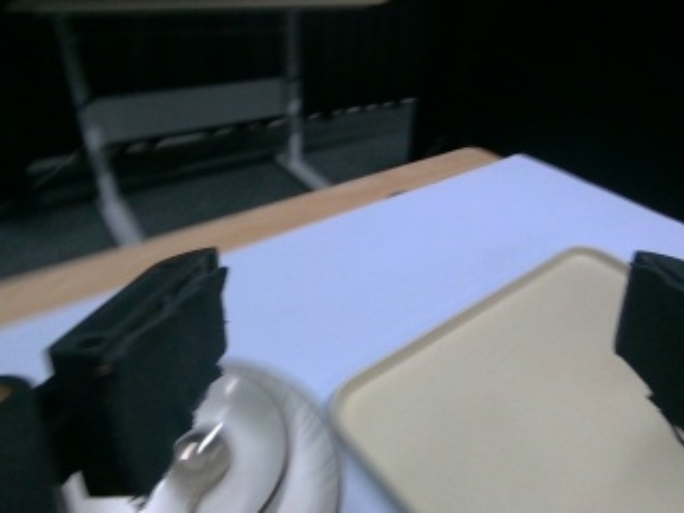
The estimated depth of the surface at (390, 103) from the camera is 2.7 m.
The depth of the surface at (86, 131) is 1.6 m.
The surface at (661, 244) appears at a camera distance of 0.6 m.
The range from the camera to the surface at (415, 281) is 0.5 m.
